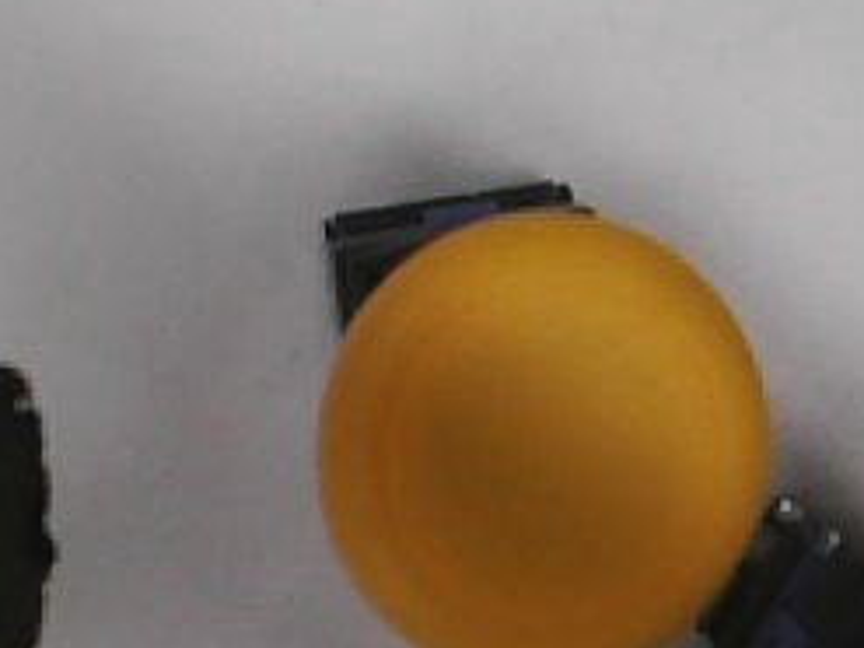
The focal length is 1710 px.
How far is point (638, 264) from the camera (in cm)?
14.6
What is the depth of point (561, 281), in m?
0.14
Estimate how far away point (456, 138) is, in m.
0.22
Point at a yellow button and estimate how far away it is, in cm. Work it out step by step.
Location: (540, 418)
Endpoints: (332, 377), (757, 519)
Apparent size = √((757 − 332)² + (519 − 377)²) = 448 px
Real size ≈ 3.8 cm
Distance = focal length × real size ÷ apparent size = 1710 × 3.8 ÷ 448 = 14.5 cm
